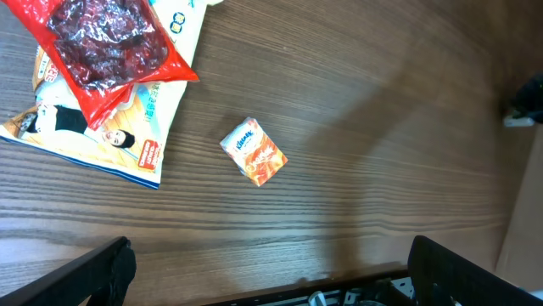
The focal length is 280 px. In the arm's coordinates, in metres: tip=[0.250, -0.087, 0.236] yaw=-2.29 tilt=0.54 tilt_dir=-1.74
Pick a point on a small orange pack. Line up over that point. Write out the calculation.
Small orange pack: pixel (248, 144)
Spot straight below the gripper: (170, 146)
Gap right in the image ≈ 0.084 m
Gap up in the image ≈ 0.001 m
Image right, in the arm's axes = (cos(yaw), sin(yaw)) = (cos(-2.29), sin(-2.29)) = (-0.659, -0.752)
Image up, in the arm's axes = (-sin(yaw), cos(yaw)) = (0.752, -0.659)
Move = gap right · image right + gap up · image up = 0.084 · (-0.659, -0.752) + 0.001 · (0.752, -0.659) = (-0.055, -0.064) m
Target = tip + move = (0.250, -0.087) + (-0.055, -0.064) = (0.195, -0.151) m
Length of the move = √((-0.055)² + (-0.064)²) = 0.084 m
Lined up to begin with (within 0.02 m)? 0.084 ≥ 0.02, so no
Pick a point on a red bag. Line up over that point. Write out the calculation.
Red bag: pixel (103, 38)
Spot straight below the gripper: (170, 146)
Gap right in the image ≈ -0.055 m
Gap up in the image ≈ 0.101 m
Image right, in the arm's axes = (cos(yaw), sin(yaw)) = (cos(-2.29), sin(-2.29)) = (-0.659, -0.752)
Image up, in the arm's axes = (-sin(yaw), cos(yaw)) = (0.752, -0.659)
Move = gap right · image right + gap up · image up = -0.055 · (-0.659, -0.752) + 0.101 · (0.752, -0.659) = (0.112, -0.025) m
Target = tip + move = (0.250, -0.087) + (0.112, -0.025) = (0.362, -0.112) m
Length of the move = √(0.112² + (-0.025)²) = 0.115 m
Lined up to begin with (within 0.02 m)? 0.115 ≥ 0.02, so no
